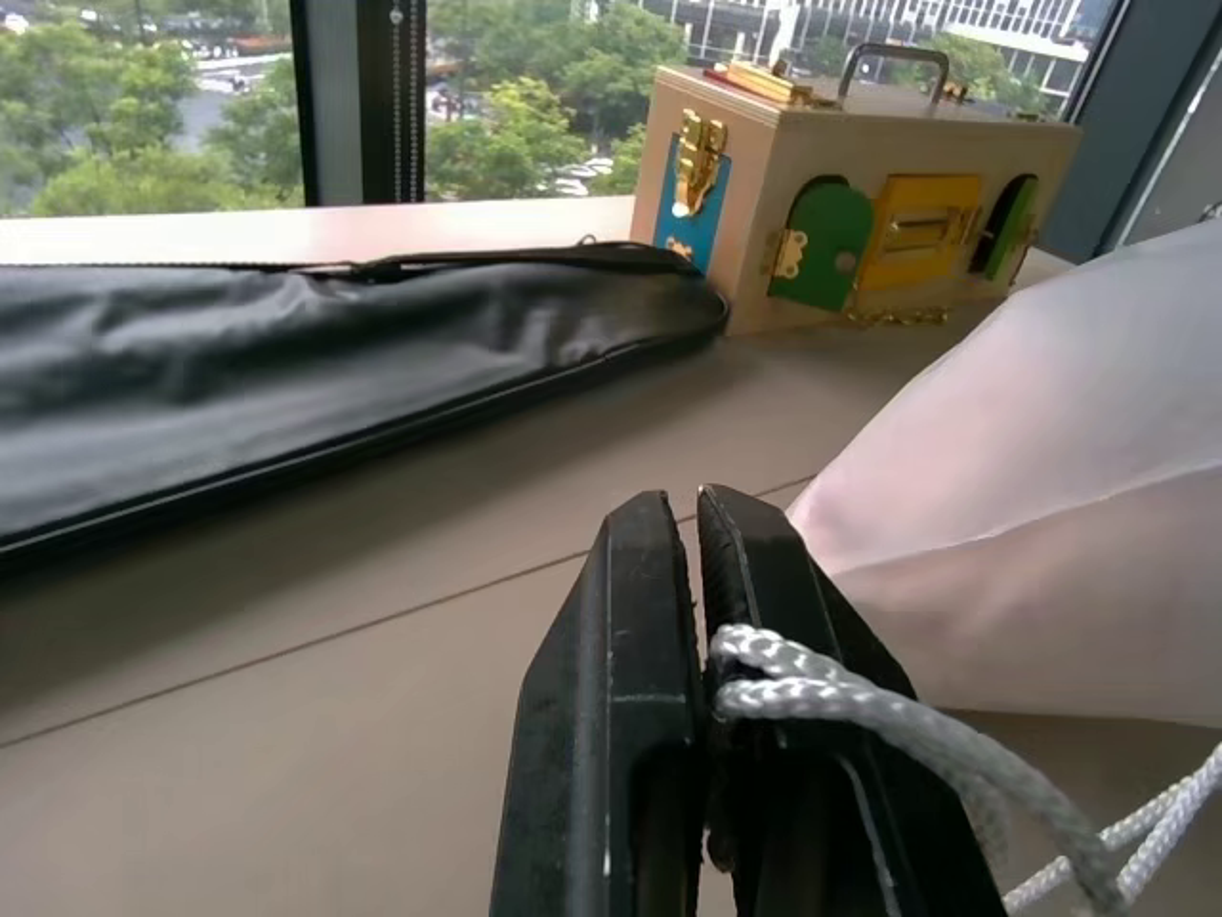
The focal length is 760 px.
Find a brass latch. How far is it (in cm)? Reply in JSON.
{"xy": [701, 142], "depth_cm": 44.0}
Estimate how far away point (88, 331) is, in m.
0.296
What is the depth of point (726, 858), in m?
0.065
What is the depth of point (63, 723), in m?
0.175
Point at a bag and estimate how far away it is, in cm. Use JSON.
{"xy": [1016, 524], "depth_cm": 17.8}
